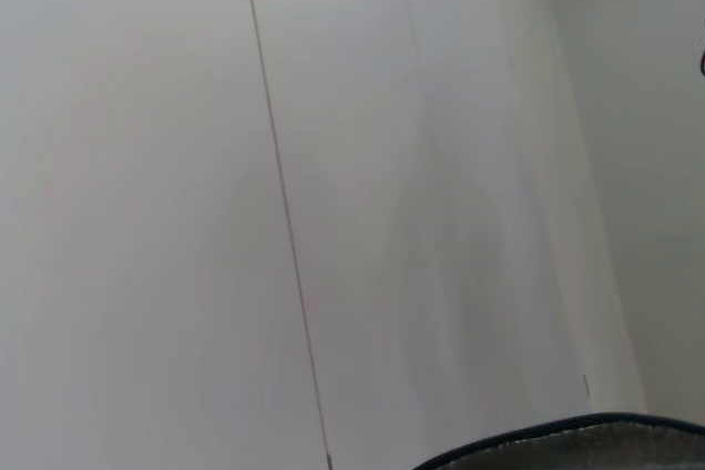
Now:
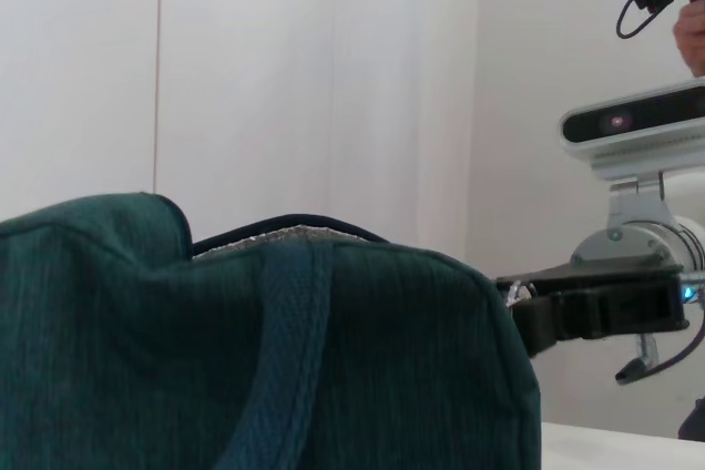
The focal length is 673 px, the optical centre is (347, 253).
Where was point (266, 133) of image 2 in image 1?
[402, 281]
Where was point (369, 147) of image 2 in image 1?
[504, 263]
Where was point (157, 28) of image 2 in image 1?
[288, 219]
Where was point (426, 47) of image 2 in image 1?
[533, 150]
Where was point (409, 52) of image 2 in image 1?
[519, 161]
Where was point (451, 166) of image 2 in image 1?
[592, 256]
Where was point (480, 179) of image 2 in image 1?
[626, 260]
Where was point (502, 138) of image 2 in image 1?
[638, 213]
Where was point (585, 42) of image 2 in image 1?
[699, 99]
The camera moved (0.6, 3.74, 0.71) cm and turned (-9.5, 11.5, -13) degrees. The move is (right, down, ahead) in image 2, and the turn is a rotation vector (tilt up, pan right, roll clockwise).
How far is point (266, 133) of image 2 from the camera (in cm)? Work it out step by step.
In image 1: (402, 281)
Lens distortion: small
Corrected for the turn = (402, 281) rotated by (9.5, -11.5, 13) degrees = (272, 166)
Parallax in y = 166 - 133 = 33 px
Pixels from centre = 166 - 253 = -87 px
Depth = (focal length · move down - pixels from centre · move ahead) / parallax = (673 · 3.74 - (-87) · 0.71) / 33 = (2517.02 - (-61.77)) / 33 = 2578.79 / 33 = 78.1 cm
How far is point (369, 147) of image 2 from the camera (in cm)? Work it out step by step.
In image 1: (504, 263)
Lens distortion: small
Corrected for the turn = (504, 263) rotated by (9.5, -11.5, 13) degrees = (374, 172)
Parallax in y = 172 - 147 = 25 px
Pixels from centre = 172 - 253 = -81 px
Depth = (focal length · move down - pixels from centre · move ahead) / parallax = (673 · 3.74 - (-81) · 0.71) / 25 = (2517.02 - (-57.51)) / 25 = 2574.53 / 25 = 103.0 cm
